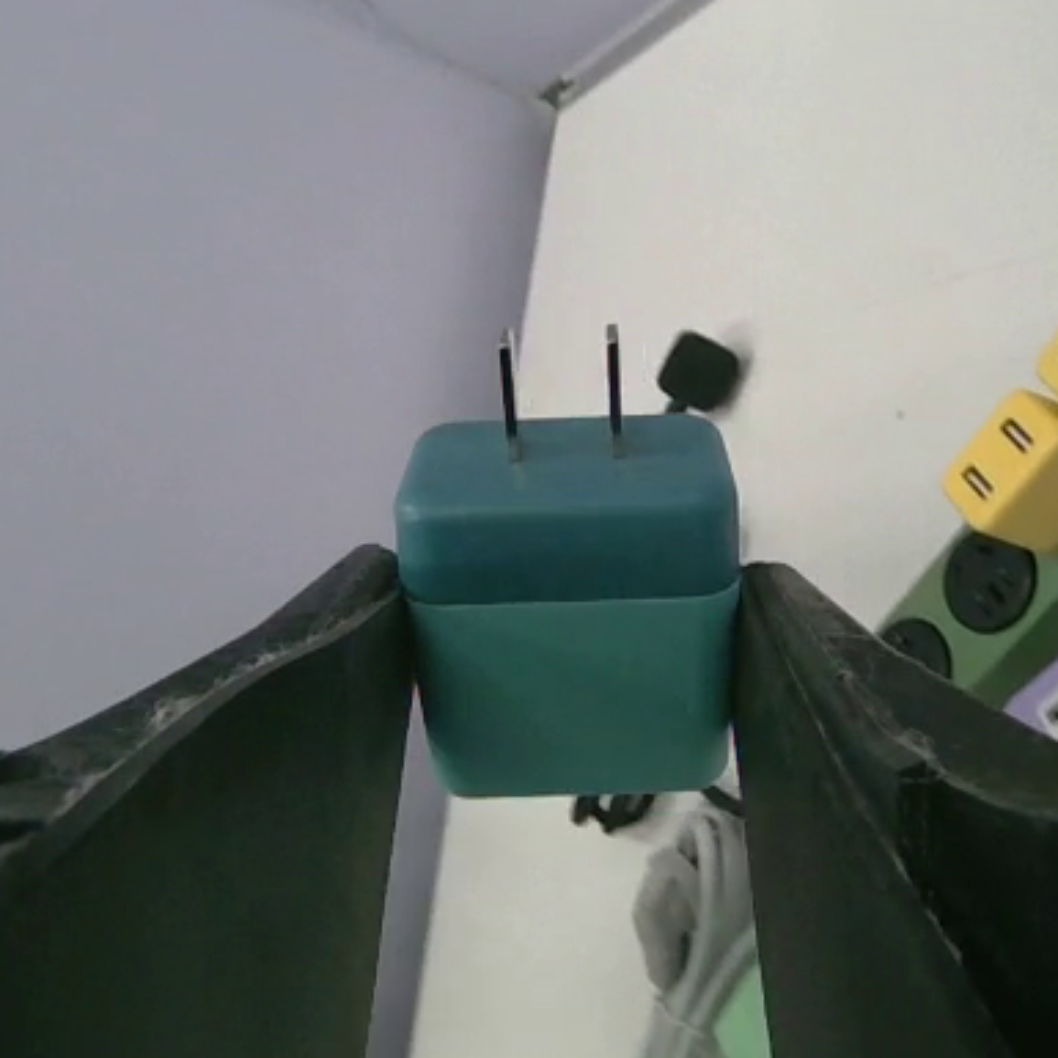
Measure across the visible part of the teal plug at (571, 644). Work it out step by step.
Real span ~ 4.8 cm
Edge pixels: (563, 418), (577, 791)
Apparent span = sqrt((577 - 563)**2 + (791 - 418)**2) = 373 px
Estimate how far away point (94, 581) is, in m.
0.67
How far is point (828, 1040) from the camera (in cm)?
8.8
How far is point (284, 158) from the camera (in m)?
0.77
